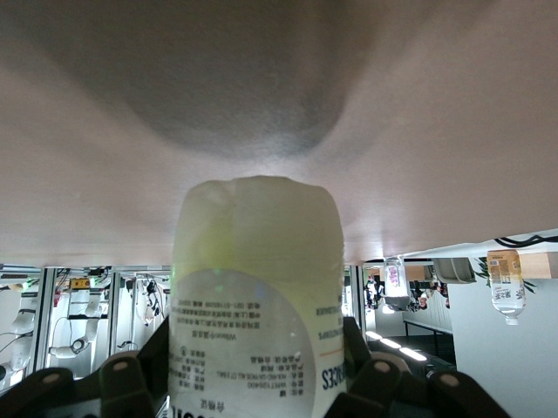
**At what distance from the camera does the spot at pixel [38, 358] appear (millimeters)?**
About 1258 millimeters.

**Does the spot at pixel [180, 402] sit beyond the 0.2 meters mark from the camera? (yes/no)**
No.

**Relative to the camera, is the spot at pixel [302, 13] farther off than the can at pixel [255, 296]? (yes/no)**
No.

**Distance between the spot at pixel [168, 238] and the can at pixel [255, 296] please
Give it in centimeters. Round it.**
About 39 centimeters.

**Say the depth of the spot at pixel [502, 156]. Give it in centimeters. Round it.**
About 17 centimeters.

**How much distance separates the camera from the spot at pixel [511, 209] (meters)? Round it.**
About 0.32 meters.

